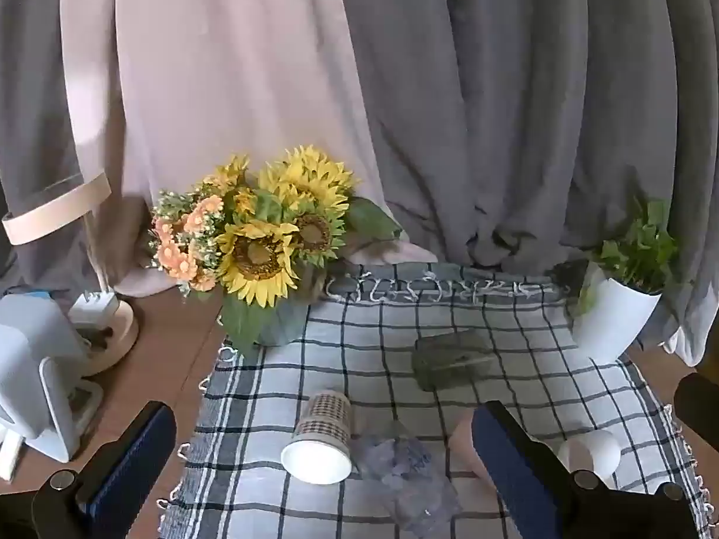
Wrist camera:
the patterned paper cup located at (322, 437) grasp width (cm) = 6.1
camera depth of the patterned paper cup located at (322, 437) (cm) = 34.5
